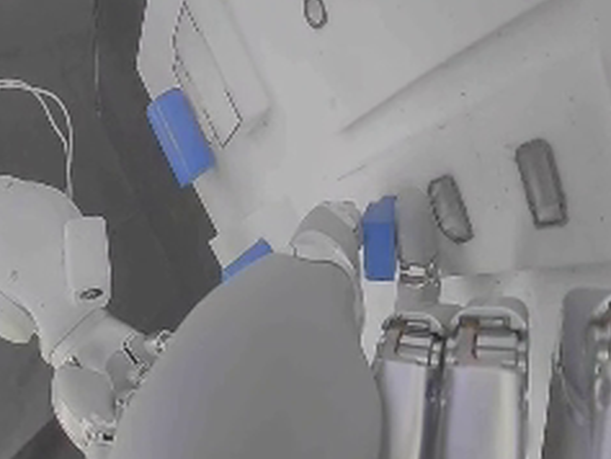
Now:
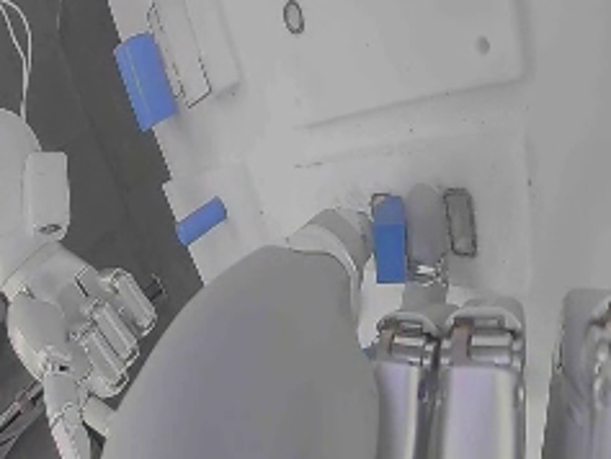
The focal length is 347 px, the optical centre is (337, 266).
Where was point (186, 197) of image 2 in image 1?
[233, 248]
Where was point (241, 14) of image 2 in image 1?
[262, 31]
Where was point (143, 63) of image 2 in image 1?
[175, 117]
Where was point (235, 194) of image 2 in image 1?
[281, 231]
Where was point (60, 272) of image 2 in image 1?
[107, 339]
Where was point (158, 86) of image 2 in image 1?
[192, 137]
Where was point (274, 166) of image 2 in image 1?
[318, 188]
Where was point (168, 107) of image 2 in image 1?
[205, 157]
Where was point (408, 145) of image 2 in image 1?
[464, 112]
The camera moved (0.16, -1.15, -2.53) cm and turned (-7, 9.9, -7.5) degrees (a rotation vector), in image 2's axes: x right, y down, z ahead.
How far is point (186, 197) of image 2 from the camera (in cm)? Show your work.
Match in image 1: (233, 248)
Lens distortion: too large to triangulate
Depth by eye ~ 28.4 cm
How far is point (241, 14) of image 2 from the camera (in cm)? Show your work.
Match in image 1: (262, 31)
Lens distortion: too large to triangulate
Depth by eye ~ 16.4 cm
